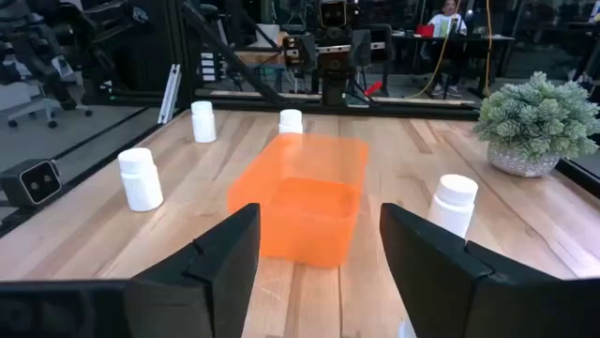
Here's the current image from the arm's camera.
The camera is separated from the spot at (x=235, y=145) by 56 centimeters.
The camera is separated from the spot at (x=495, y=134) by 44 centimeters.
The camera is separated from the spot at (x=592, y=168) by 45 centimeters.
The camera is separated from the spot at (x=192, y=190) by 43 centimeters.
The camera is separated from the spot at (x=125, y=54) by 88 centimeters.
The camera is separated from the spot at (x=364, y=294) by 27 centimeters.
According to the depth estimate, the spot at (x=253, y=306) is 26 centimeters from the camera.
